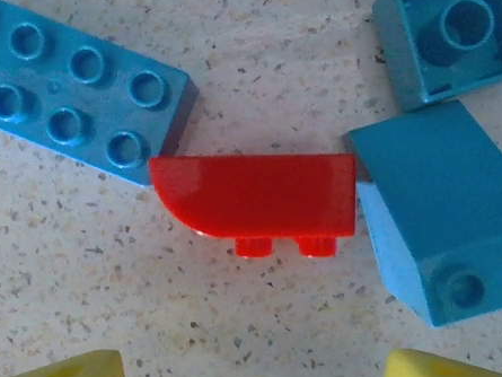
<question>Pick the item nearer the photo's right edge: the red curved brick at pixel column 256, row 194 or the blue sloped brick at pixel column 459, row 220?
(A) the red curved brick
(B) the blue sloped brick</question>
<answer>B</answer>
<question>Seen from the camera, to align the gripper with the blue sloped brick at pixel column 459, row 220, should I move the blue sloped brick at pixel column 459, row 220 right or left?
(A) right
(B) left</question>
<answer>B</answer>
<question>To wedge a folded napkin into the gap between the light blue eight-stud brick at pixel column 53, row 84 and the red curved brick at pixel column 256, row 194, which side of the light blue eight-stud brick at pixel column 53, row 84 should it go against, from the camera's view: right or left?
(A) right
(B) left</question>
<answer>A</answer>
